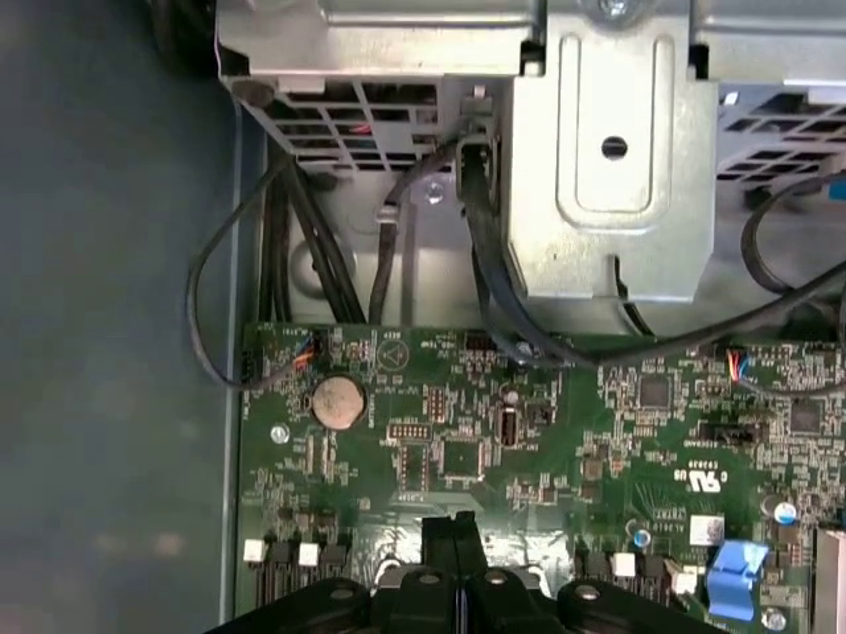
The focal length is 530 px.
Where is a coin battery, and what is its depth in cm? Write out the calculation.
Pixel: (339, 399)
Opposite edges: (318, 421), (357, 382)
Size in the image = √((357 − 318)² + (421 − 382)²) = 55 px
Physical size ≈ 2.2 cm
Depth = focal length × physical size ÷ size in the image = 530 × 2.2 ÷ 55 = 21.2 cm
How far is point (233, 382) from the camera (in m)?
0.184
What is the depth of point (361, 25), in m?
0.127
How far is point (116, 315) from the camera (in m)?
0.131
